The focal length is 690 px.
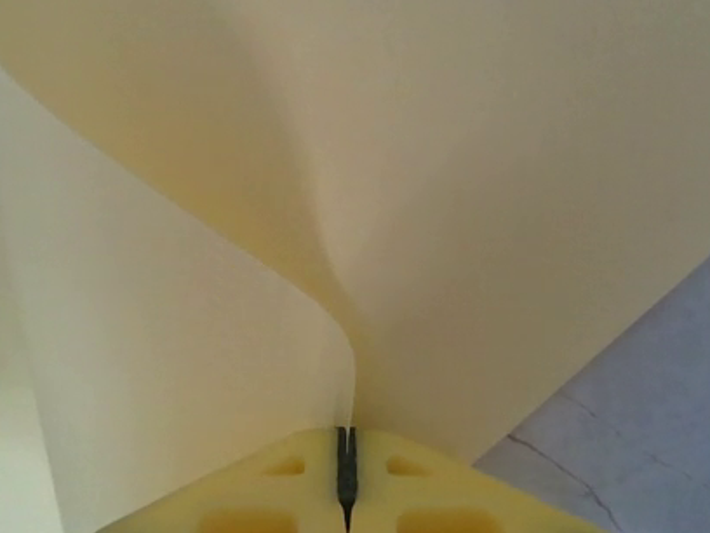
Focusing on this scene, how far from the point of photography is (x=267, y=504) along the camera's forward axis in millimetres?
72

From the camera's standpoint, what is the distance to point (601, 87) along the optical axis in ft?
0.250

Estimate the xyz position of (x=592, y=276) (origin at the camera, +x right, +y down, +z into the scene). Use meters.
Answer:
(0.029, 0.001, 0.083)

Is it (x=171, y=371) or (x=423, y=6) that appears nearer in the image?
(x=423, y=6)

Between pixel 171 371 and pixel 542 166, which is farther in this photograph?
pixel 171 371

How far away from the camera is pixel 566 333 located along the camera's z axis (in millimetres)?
86

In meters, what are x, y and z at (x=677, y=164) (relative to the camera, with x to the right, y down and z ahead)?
(0.036, -0.011, 0.077)

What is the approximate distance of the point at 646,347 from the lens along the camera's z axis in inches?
3.30

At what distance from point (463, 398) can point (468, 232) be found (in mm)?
23

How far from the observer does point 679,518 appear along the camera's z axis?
0.089 meters

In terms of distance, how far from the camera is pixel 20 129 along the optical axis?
10.1 centimetres

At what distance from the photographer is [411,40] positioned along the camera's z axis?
0.081 m

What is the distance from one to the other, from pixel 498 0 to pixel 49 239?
0.075 m

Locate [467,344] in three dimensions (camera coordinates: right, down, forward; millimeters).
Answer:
(15, 10, 90)

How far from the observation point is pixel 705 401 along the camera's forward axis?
0.084 metres

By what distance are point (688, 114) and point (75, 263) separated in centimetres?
8.7

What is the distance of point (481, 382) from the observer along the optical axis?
9.1cm

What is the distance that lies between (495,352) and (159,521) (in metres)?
0.045

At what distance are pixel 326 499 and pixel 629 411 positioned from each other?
4.0 cm

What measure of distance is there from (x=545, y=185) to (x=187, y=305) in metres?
0.054
